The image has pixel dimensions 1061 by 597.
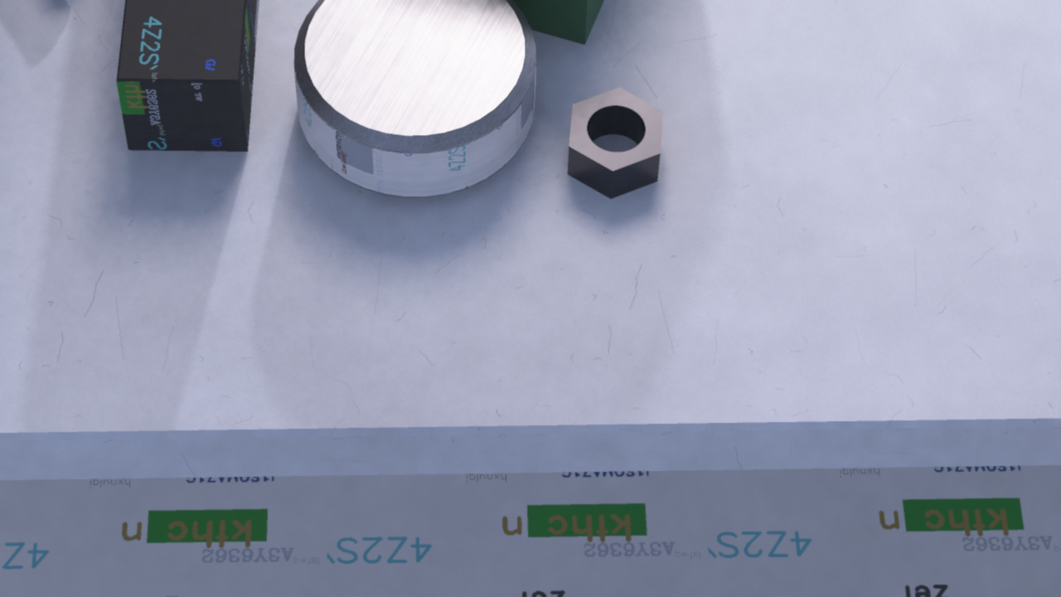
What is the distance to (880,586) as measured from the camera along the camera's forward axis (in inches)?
72.91

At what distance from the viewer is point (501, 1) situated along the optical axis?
3.156ft

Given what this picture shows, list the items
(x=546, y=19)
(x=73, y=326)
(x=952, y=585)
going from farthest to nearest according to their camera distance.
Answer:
(x=952, y=585)
(x=546, y=19)
(x=73, y=326)

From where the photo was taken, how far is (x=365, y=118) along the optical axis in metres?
0.932

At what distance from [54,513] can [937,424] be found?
3.518 feet

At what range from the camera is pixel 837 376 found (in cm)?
91.9

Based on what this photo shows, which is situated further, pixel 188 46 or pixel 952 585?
pixel 952 585

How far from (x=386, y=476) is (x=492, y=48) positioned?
3.182ft

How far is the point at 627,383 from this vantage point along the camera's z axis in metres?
0.916

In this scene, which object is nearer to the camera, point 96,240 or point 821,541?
point 96,240

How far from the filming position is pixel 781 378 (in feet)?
3.013

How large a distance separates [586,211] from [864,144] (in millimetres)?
105

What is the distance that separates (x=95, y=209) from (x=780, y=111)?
9.72 inches

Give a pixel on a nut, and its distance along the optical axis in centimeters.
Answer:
(619, 121), 96.7 centimeters

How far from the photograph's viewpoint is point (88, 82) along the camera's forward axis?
3.224 ft

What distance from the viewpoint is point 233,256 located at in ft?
3.089

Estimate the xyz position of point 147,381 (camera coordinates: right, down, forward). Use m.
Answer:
(-0.128, 0.028, 0.913)

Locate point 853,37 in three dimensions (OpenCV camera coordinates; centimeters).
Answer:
(11.9, -9.6, 100.1)
